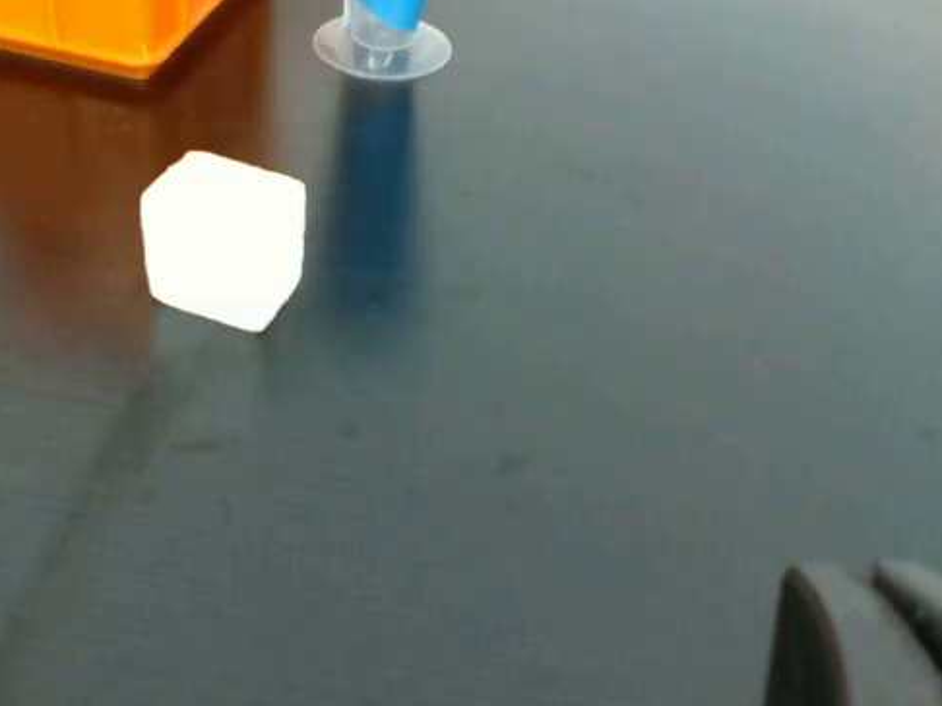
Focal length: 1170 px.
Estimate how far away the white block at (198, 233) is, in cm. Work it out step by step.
Physical size: about 4.7 cm
Endpoints: (142, 216), (302, 264)
Size in pixels = sqrt((302 - 142)^2 + (264 - 216)^2) = 167 px
Depth = focal length * physical size / size in pixels = 1170 * 4.7 / 167 = 32.9 cm
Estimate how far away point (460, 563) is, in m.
0.28
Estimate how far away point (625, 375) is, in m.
0.34
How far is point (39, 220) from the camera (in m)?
0.36
